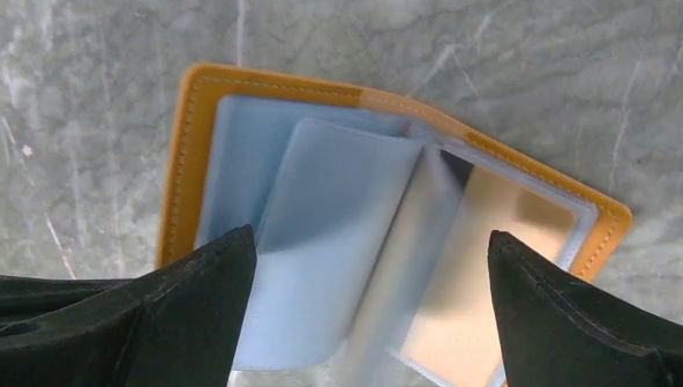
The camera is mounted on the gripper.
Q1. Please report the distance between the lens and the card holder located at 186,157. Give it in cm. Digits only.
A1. 13.4

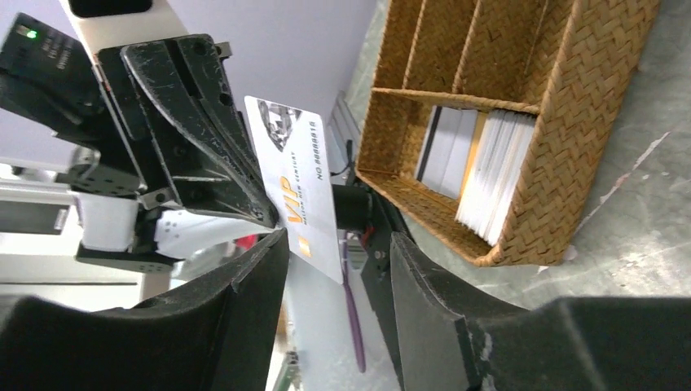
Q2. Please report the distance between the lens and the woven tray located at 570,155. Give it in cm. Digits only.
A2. 20.5

